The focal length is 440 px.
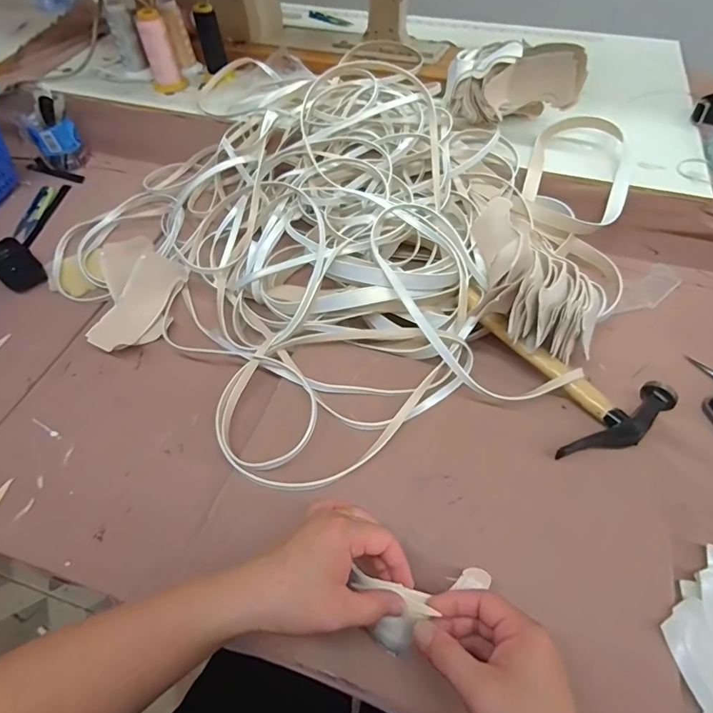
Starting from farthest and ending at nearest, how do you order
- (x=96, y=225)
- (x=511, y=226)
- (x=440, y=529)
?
1. (x=96, y=225)
2. (x=511, y=226)
3. (x=440, y=529)

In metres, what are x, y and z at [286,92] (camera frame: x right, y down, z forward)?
(-0.110, -0.424, 0.677)

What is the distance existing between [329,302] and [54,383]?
13.84 inches

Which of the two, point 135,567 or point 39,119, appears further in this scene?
point 39,119

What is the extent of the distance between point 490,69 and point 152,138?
63.2 centimetres

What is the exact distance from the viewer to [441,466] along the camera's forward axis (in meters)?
0.45

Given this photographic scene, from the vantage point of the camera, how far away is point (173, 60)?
73.8 cm

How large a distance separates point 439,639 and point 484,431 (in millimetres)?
208

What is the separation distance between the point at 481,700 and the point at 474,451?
0.22 meters

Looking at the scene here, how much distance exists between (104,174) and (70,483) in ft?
1.81

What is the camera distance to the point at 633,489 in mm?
440

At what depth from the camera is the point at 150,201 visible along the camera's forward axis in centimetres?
72.7

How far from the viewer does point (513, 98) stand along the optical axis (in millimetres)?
610

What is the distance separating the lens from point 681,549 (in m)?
0.41

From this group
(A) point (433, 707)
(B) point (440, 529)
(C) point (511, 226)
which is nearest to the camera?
(A) point (433, 707)

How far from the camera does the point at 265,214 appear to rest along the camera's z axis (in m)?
0.62

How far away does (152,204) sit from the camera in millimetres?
724

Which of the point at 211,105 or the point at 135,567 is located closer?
the point at 135,567

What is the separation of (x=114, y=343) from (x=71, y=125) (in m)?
0.48

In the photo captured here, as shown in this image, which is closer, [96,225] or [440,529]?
[440,529]

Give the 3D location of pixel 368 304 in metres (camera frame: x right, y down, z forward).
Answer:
(0.015, -0.062, 0.514)

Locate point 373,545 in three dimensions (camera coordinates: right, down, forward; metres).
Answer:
(0.013, 0.134, 0.330)

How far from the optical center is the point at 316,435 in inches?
18.44
